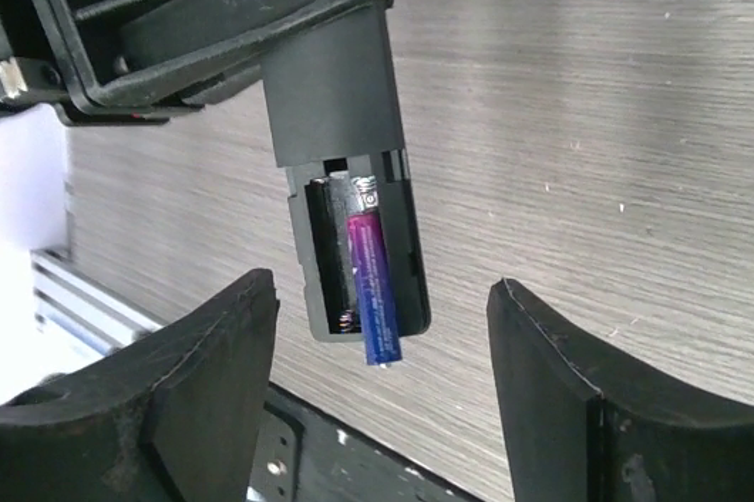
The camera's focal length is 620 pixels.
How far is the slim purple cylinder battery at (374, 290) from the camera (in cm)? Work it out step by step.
Physical size ≈ 5.4 cm
Edge pixels: (358, 176), (385, 365)
Size in pixels = √((385 − 358)² + (365 − 176)²) = 191 px
Distance from the camera = focal length × physical size / size in pixels = 620 × 5.4 / 191 = 17.5 cm
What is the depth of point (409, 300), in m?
0.182
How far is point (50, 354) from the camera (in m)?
0.661
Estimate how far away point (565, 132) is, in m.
0.271
